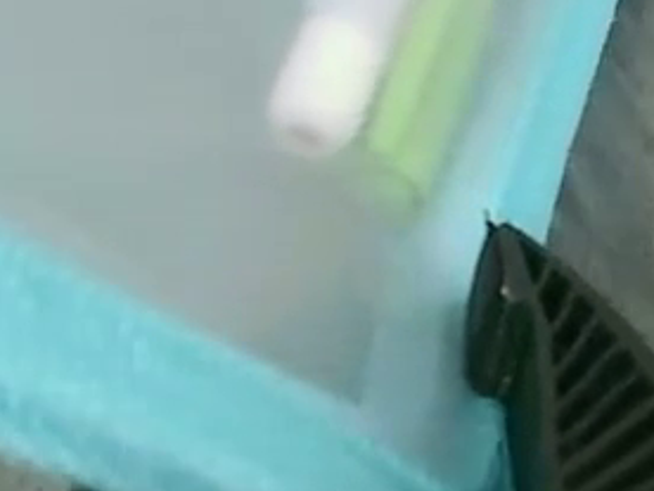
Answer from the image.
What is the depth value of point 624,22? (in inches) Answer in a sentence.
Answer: Point 624,22 is at a depth of 7.9 in.
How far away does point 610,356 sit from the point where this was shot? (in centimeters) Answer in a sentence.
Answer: Point 610,356 has a depth from the camera of 10.9 cm.
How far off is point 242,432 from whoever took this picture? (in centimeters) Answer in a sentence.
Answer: Point 242,432 has a depth from the camera of 9.8 cm.
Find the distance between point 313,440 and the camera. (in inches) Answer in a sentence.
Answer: Along the camera's viewing axis, point 313,440 is 4.1 in out.
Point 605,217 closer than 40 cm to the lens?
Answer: Yep.
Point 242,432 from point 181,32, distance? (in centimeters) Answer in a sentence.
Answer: A string stretched from point 242,432 to point 181,32 would measure 5.6 cm.
